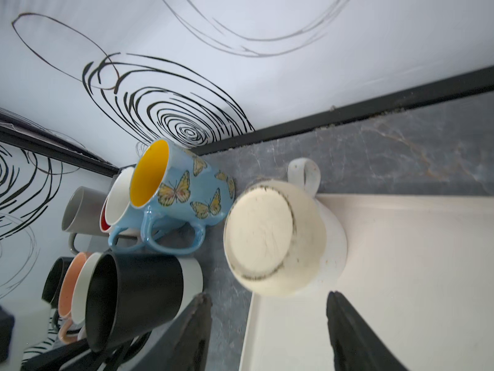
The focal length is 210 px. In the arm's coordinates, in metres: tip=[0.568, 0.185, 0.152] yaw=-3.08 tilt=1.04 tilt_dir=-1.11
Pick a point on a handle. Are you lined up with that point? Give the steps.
Handle: at (303, 170)
Spot straight below the gripper: (344, 295)
Gap right in the picture ≈ -0.007 m
Gap up in the picture ≈ 0.101 m
Picture right, in the arm's axes = (cos(yaw), sin(yaw)) = (cos(-3.08), sin(-3.08)) = (-0.998, -0.062)
Picture up, in the arm's axes = (-sin(yaw), cos(yaw)) = (0.062, -0.998)
Move = gap right × picture right + gap up × picture up = -0.007 × (-0.998, -0.062) + 0.101 × (0.062, -0.998) = (0.013, -0.100) m
Target = tip + move = (0.568, 0.185) + (0.013, -0.100) = (0.581, 0.085) m
Length of the move = √(0.013² + (-0.100)²) = 0.101 m
Lined up (within 0.02 m)? 0.101 ≥ 0.02, so no
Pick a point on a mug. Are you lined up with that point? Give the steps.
Mug: at (177, 187)
Spot straight below the gripper: (344, 295)
Gap right in the picture ≈ -0.145 m
Gap up in the picture ≈ 0.105 m
Picture right, in the arm's axes = (cos(yaw), sin(yaw)) = (cos(-3.08), sin(-3.08)) = (-0.998, -0.062)
Picture up, in the arm's axes = (-sin(yaw), cos(yaw)) = (0.062, -0.998)
Move = gap right × picture right + gap up × picture up = -0.145 × (-0.998, -0.062) + 0.105 × (0.062, -0.998) = (0.151, -0.096) m
Target = tip + move = (0.568, 0.185) + (0.151, -0.096) = (0.719, 0.089) m
Length of the move = √(0.151² + (-0.096)²) = 0.179 m
Lined up (within 0.02 m)? 0.179 ≥ 0.02, so no
